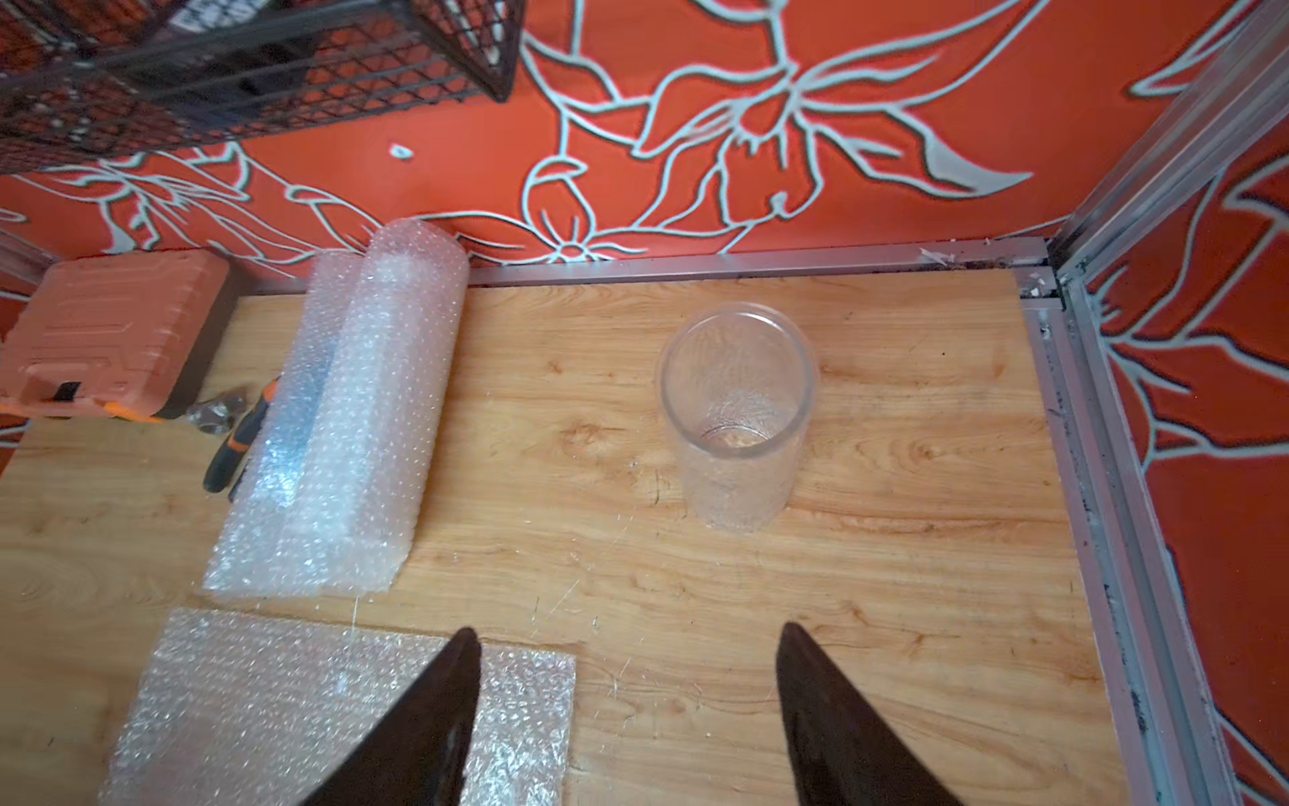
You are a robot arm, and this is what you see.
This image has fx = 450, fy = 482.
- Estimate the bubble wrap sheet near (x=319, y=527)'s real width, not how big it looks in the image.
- Somewhere near 15.4 centimetres.
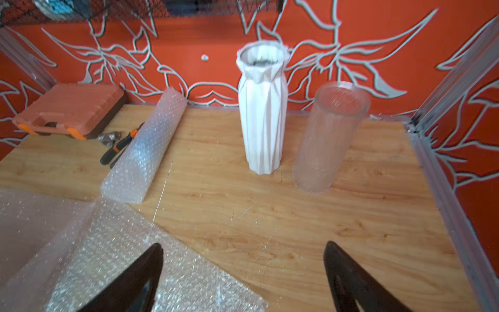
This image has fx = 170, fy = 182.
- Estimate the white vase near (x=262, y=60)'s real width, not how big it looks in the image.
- Somewhere near 7.4 centimetres.
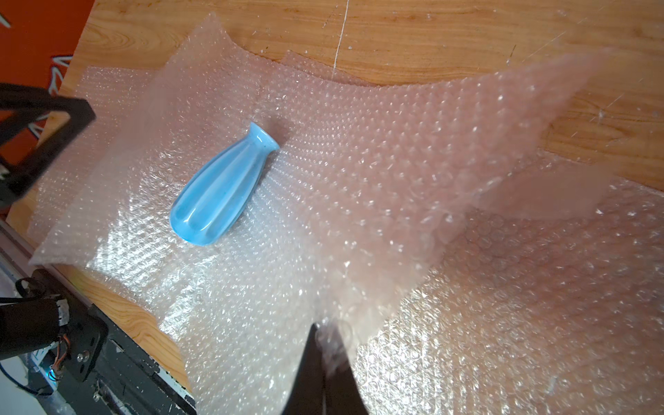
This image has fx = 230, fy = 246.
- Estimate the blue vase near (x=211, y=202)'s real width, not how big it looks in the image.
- Somewhere near 5.6 centimetres.
